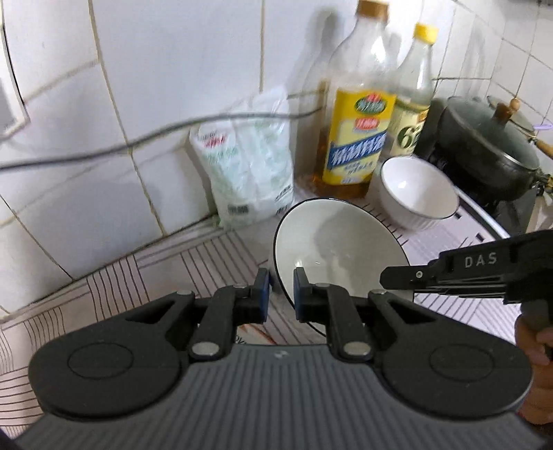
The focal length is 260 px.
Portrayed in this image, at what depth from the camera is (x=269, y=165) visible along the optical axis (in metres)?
0.27

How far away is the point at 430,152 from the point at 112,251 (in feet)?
2.05

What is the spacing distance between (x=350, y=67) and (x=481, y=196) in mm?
381

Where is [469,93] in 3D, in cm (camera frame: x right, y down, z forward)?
(64.0, -40.0, 62.1)

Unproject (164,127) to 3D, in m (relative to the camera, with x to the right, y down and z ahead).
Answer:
(-0.111, -0.084, 0.227)

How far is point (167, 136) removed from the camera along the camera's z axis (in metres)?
0.23

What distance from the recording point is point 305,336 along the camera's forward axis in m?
0.23

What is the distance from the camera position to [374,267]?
191 mm

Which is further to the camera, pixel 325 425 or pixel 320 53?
pixel 320 53

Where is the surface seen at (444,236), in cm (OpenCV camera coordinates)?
(24.2, 3.4, 32.1)

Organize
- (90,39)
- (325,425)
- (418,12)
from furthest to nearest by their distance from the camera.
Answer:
(418,12) > (90,39) > (325,425)

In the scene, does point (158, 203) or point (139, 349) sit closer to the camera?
point (139, 349)

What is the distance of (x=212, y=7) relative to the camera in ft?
0.55

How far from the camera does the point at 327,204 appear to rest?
19.3 cm

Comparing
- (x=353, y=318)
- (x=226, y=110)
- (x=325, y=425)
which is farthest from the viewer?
(x=226, y=110)

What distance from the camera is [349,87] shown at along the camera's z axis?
24.4 cm

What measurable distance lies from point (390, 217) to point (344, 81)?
17.8 cm

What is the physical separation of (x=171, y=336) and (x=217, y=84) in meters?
0.23

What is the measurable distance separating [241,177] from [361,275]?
5.78 inches

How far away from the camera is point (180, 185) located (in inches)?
11.12

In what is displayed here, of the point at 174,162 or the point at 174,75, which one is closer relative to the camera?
the point at 174,75

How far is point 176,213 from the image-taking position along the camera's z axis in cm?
30.4

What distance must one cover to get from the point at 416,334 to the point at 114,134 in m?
0.26
